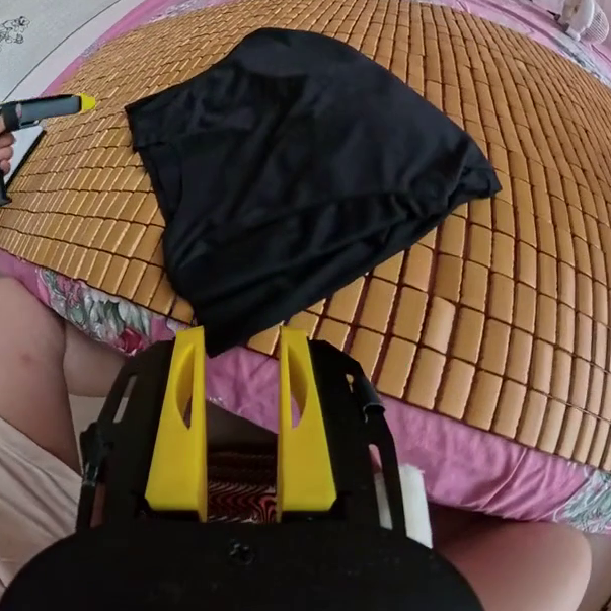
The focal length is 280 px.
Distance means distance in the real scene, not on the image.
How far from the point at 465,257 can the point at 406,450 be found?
0.148 meters

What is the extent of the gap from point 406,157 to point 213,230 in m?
0.178

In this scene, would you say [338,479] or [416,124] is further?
[416,124]

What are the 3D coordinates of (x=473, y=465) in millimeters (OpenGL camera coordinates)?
(128, -108, -170)

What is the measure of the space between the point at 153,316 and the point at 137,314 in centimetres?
2.2

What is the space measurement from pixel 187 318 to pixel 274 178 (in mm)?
138

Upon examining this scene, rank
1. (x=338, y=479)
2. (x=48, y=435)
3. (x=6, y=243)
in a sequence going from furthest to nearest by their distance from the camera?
1. (x=6, y=243)
2. (x=48, y=435)
3. (x=338, y=479)

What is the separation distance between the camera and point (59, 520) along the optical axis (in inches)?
4.95

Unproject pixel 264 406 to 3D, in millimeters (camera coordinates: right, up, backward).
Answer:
(-29, -76, -203)

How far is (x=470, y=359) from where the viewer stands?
0.183 m

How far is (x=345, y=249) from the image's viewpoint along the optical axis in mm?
209

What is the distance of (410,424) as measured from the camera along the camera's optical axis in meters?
0.179

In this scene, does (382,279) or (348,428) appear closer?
(348,428)

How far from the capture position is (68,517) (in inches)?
5.32

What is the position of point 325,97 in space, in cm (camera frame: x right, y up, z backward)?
(3.1, 20.8, -24.9)

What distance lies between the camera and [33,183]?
0.311 meters

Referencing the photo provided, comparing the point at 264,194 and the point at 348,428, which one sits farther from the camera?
the point at 264,194

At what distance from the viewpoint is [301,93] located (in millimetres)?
250

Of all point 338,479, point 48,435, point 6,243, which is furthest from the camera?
point 6,243

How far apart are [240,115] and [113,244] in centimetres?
19.3

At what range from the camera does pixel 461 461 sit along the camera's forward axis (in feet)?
0.564

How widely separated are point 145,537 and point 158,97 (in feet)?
1.428

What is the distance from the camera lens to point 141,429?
2.51 inches
